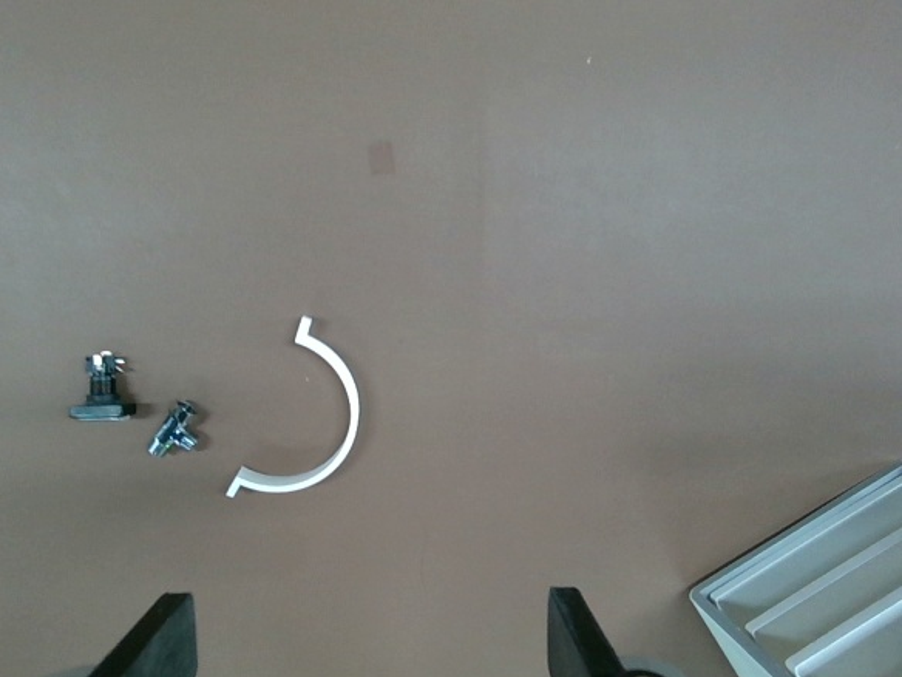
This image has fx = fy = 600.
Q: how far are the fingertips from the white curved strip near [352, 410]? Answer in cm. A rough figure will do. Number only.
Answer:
44
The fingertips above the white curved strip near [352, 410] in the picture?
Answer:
no
